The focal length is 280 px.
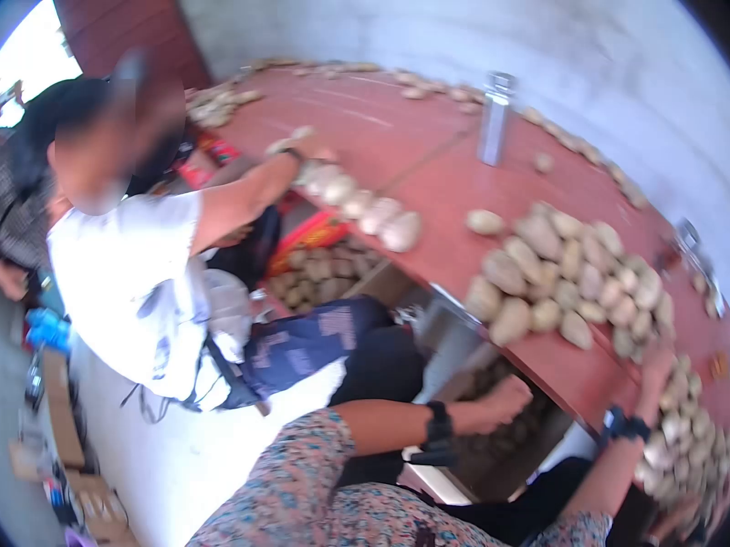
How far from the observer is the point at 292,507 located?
0.166 meters

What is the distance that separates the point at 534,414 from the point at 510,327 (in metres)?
0.423

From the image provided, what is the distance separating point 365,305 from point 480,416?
0.843 ft

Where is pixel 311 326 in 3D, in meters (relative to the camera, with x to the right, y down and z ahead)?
(-0.091, 0.091, 0.471)

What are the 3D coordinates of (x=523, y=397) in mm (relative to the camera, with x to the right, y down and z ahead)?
(241, 183, 347)

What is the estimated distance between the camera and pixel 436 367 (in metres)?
0.790

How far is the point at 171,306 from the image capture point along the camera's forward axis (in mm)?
400

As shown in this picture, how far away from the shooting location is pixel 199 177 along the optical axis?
1.165 meters

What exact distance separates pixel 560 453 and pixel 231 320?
0.742 meters

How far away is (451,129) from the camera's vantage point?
742 mm

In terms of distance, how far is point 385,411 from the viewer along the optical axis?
0.317m

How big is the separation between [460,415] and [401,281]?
0.435 meters

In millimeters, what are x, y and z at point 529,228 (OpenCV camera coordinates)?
(288, -83, 431)

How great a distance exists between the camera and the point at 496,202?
1.851ft

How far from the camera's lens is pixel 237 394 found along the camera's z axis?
1.692 feet

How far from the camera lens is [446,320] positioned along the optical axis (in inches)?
33.91

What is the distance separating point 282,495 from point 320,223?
2.446 feet

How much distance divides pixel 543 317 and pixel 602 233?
0.209 m
